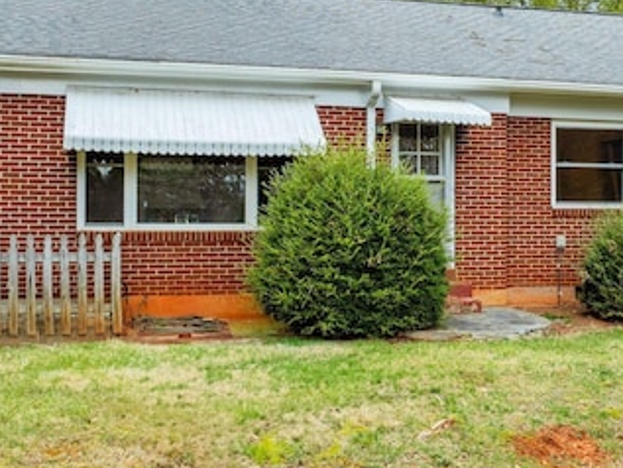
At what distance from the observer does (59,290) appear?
10.5 metres

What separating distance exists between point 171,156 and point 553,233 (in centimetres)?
589

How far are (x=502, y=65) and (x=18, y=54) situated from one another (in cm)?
689

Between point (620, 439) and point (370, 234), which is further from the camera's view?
point (370, 234)

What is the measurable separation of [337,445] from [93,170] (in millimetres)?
6860

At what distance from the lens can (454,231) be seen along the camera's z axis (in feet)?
40.5

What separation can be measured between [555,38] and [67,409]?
11.5 m

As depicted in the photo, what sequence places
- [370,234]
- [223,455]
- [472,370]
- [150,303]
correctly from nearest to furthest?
[223,455], [472,370], [370,234], [150,303]

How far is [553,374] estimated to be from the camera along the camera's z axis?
7629 millimetres

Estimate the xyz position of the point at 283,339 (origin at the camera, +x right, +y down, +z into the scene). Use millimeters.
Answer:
(-309, 1208, 9995)

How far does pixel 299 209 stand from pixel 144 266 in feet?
8.90

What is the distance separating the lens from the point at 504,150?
41.0 ft

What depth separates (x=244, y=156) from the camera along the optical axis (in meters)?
11.6

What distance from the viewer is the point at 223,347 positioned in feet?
30.6

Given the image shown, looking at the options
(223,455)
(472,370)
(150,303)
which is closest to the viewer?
(223,455)

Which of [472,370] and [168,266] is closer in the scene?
[472,370]

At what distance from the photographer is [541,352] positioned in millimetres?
8732

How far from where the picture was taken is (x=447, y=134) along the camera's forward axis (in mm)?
12388

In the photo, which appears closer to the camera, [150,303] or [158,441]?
[158,441]

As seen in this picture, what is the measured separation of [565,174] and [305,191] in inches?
200

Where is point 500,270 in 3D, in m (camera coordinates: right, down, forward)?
(2.82, 0.54, 12.68)

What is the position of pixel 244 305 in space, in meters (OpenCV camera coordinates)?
(-0.90, 0.97, 11.76)

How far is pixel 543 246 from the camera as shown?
13.0 metres
